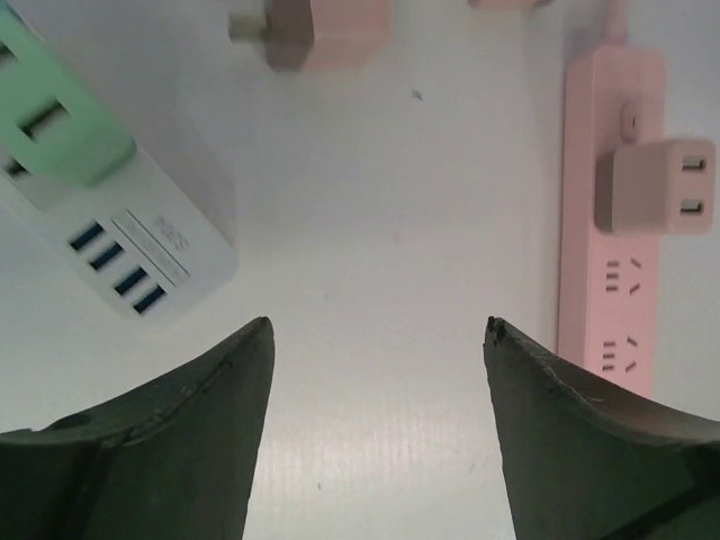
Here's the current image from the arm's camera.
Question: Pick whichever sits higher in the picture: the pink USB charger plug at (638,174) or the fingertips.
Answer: The pink USB charger plug at (638,174).

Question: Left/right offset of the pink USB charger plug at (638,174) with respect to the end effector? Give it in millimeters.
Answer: Right by 115 mm.

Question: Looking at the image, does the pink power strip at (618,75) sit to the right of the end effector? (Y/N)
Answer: Y.

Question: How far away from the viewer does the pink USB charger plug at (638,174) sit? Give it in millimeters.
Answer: 213 mm.

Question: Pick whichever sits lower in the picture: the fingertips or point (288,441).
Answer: Point (288,441).

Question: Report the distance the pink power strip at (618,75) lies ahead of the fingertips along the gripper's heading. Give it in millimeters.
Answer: 147 mm.

